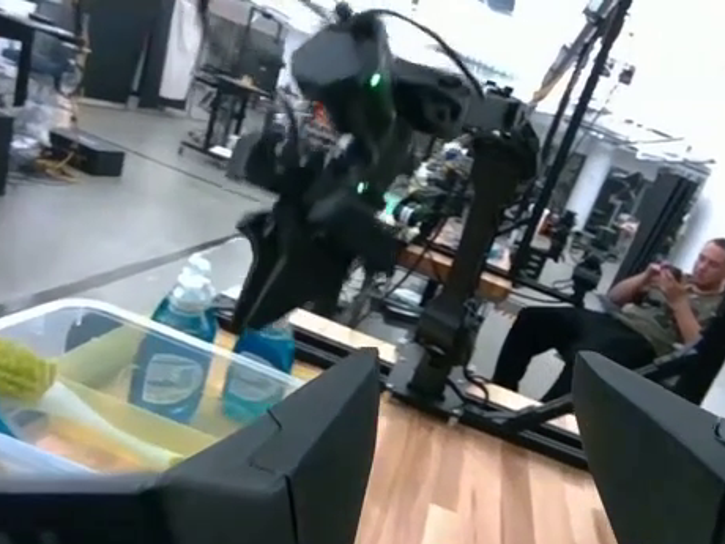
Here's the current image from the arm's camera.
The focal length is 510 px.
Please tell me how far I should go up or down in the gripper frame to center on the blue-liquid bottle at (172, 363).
17.0 cm down
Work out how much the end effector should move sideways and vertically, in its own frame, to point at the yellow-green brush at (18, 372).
29.6 cm left, 11.5 cm down
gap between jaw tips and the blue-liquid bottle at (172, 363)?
44.5 cm
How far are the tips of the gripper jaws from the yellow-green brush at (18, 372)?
37.8 cm
